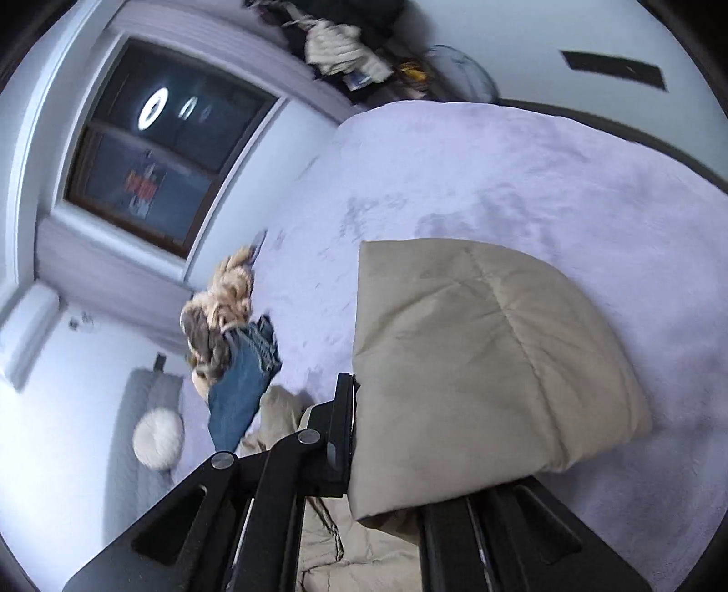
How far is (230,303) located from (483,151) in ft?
3.057

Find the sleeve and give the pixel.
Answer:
[477, 364]

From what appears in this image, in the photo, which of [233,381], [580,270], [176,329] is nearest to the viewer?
[580,270]

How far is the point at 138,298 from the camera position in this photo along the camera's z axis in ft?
5.473

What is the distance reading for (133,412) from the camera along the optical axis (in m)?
1.269

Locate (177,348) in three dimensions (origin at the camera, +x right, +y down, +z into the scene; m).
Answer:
(-1.576, 0.328, 2.098)

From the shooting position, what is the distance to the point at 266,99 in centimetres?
130.0

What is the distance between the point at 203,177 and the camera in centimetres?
153.8

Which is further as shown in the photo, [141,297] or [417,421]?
[141,297]

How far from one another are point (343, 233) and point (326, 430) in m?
0.561

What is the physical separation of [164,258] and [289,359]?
1770 mm

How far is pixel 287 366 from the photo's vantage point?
577mm

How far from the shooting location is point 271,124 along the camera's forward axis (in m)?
1.355

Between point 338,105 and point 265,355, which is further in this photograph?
point 338,105

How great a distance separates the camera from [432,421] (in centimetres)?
7.5

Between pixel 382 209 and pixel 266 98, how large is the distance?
59.51 inches

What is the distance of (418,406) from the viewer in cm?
8.1

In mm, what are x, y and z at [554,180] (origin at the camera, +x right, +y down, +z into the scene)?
(192, -127, 199)
